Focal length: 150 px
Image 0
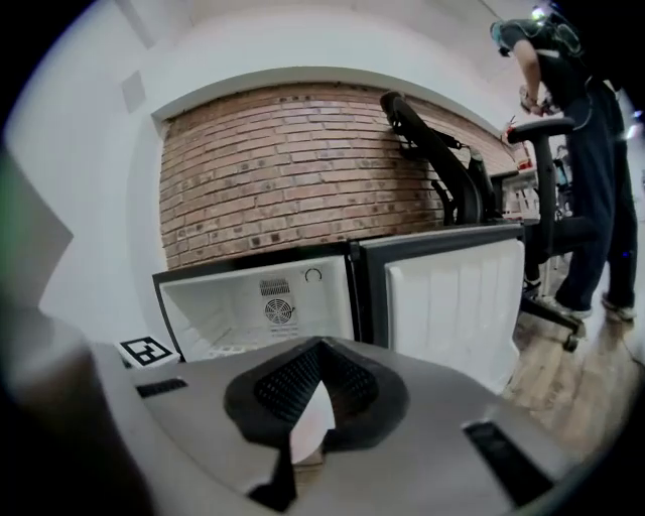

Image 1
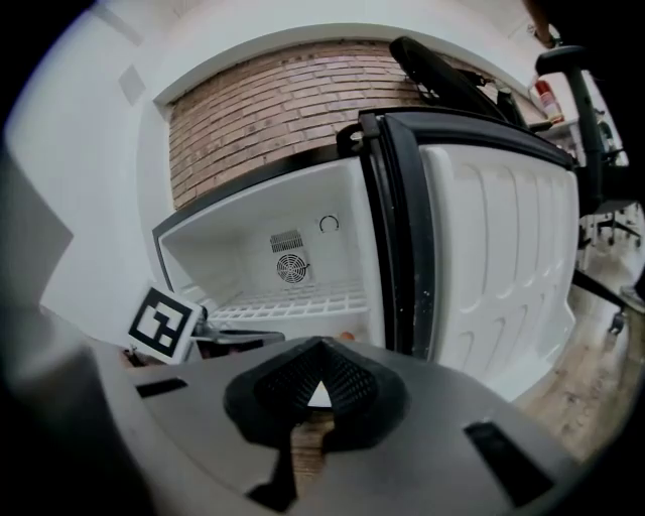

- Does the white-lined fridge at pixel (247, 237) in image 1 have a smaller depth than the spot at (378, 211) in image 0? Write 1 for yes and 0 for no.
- 1
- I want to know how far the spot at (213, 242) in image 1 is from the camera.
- approx. 34.6 centimeters
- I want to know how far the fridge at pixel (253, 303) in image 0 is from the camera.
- approx. 44.0 centimeters
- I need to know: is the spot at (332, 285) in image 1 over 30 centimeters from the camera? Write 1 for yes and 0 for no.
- 1
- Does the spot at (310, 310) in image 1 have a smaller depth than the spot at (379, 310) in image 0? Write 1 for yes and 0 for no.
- 0
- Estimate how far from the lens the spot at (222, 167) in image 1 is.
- approx. 53.8 centimeters
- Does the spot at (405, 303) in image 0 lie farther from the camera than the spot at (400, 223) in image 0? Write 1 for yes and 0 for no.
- 0
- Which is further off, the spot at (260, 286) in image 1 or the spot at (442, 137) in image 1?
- the spot at (260, 286) in image 1
